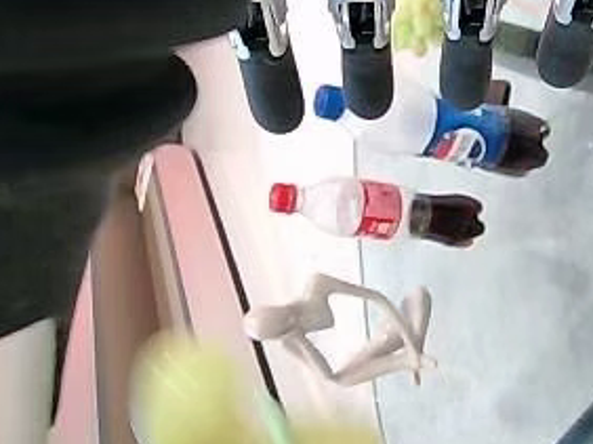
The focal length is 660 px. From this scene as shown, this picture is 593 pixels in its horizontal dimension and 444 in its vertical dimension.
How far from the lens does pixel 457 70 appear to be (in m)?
0.194

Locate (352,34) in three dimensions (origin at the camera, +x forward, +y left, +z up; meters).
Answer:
(0.169, -0.015, 0.047)

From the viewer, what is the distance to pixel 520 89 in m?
0.629

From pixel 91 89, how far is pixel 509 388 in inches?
25.74

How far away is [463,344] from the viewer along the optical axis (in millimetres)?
710

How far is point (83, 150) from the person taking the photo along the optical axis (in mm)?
61

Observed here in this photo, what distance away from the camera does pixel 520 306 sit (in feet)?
2.064

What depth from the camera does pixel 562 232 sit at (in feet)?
1.902

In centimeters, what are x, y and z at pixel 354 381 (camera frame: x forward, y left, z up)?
(74.7, -6.8, -18.4)

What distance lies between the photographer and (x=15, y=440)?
7.0 centimetres

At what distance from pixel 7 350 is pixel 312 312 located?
655 mm

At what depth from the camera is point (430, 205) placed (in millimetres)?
656

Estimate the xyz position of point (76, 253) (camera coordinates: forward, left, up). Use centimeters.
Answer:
(6.9, 2.1, -0.3)

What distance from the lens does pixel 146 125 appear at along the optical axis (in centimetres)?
6.6

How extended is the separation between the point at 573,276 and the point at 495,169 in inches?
4.79
